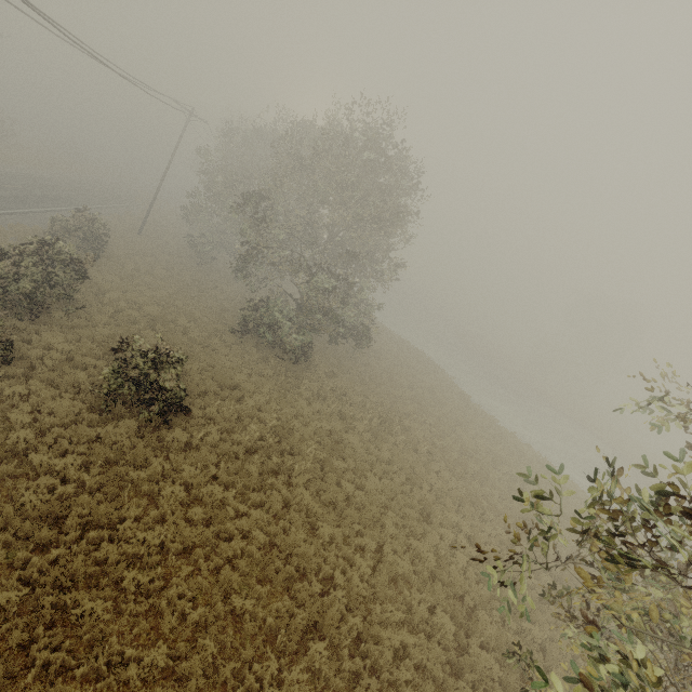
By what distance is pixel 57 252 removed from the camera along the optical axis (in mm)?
15008

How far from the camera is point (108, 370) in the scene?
11.2 meters

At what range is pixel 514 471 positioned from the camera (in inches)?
851

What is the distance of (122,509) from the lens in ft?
28.7

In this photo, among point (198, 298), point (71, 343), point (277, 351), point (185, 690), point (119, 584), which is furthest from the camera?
point (198, 298)

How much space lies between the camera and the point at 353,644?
869 cm

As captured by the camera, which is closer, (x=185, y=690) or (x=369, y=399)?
(x=185, y=690)

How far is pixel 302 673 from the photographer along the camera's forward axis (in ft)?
25.3

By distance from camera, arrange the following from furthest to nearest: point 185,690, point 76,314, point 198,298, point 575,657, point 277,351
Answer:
point 198,298 > point 277,351 > point 76,314 > point 575,657 > point 185,690

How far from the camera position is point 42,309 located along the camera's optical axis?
15102 millimetres

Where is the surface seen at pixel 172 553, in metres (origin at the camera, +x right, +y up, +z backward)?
(-4.28, -5.11, -8.53)

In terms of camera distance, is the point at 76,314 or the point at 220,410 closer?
the point at 220,410

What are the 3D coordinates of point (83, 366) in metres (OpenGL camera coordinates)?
(-9.95, -0.76, -13.13)

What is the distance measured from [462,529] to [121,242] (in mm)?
30980

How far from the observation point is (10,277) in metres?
12.9

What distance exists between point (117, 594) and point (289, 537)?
13.3ft

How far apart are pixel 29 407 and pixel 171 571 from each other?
6.58 metres

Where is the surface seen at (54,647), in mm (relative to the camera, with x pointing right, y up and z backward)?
(-5297, -5473, -6289)

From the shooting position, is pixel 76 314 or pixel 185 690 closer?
pixel 185 690
